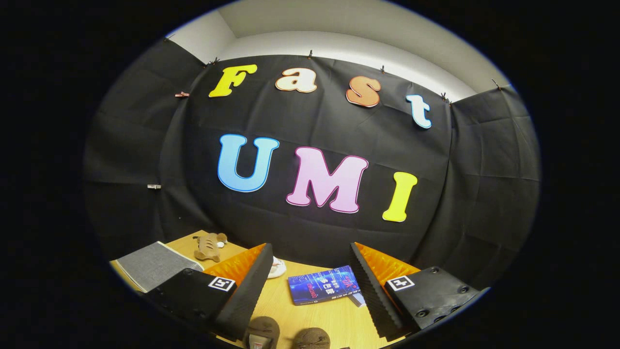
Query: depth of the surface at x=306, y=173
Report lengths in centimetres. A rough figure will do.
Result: approximately 76 cm
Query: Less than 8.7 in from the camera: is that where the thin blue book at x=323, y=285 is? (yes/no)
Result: no
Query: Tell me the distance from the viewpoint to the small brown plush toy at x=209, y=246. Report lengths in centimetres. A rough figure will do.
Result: approximately 54 cm
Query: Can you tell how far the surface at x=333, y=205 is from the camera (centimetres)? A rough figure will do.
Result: approximately 76 cm
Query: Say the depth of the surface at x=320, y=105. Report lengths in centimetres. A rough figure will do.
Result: approximately 75 cm
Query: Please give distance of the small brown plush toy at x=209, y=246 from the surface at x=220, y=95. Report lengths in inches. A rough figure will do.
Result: approximately 40 in
